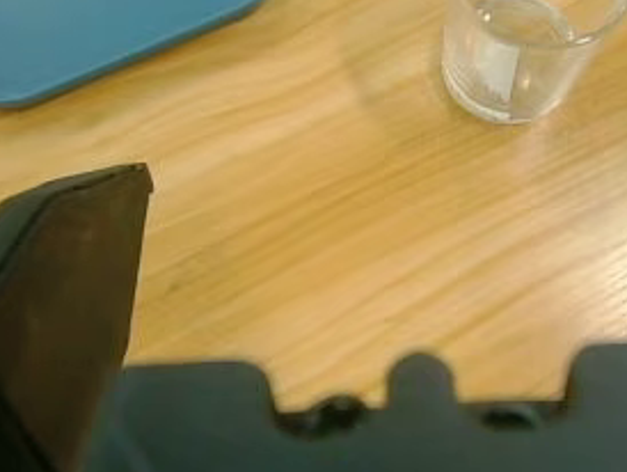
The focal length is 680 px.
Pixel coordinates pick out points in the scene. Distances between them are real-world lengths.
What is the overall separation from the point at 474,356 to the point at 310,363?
7.4 cm

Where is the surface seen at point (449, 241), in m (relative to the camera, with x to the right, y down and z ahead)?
(0.063, 0.003, 0.311)

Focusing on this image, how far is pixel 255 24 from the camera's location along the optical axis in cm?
34.2

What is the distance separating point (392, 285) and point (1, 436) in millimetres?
235

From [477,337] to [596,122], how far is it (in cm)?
12.0

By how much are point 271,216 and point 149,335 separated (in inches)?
2.97

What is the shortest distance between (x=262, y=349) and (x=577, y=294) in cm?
14.5

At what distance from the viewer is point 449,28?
0.282m

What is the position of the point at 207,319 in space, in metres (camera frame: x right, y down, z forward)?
(-0.047, 0.037, 0.315)

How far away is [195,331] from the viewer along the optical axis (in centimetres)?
31.5

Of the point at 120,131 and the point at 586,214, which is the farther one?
the point at 120,131

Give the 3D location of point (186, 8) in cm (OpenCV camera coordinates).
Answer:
(-6.3, -11.4, 34.6)

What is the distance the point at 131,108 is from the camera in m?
0.339

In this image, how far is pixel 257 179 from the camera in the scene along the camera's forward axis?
0.326 m

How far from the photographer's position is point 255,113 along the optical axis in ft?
1.092

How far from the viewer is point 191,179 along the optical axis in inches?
12.97

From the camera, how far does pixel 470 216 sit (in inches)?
12.28

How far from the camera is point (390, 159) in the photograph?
0.322 meters

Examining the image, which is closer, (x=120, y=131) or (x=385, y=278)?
(x=385, y=278)
